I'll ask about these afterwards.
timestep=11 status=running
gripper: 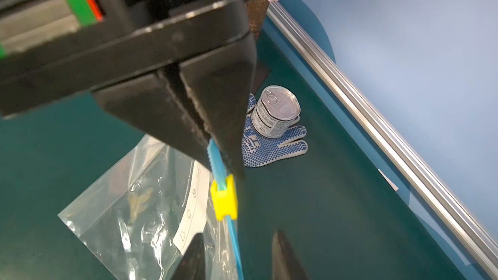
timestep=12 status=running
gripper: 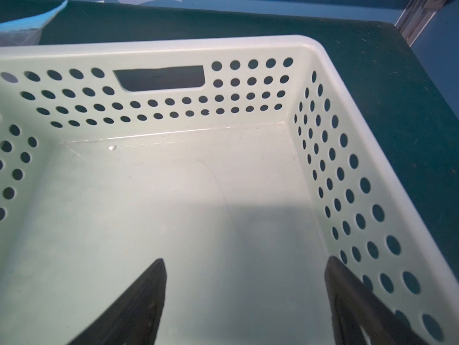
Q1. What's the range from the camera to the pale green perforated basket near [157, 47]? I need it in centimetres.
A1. about 14.3 cm

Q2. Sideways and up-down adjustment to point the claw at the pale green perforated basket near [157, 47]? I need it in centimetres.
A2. left by 6.4 cm, up by 9.4 cm

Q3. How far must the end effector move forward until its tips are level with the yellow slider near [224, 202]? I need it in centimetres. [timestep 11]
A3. about 0.6 cm

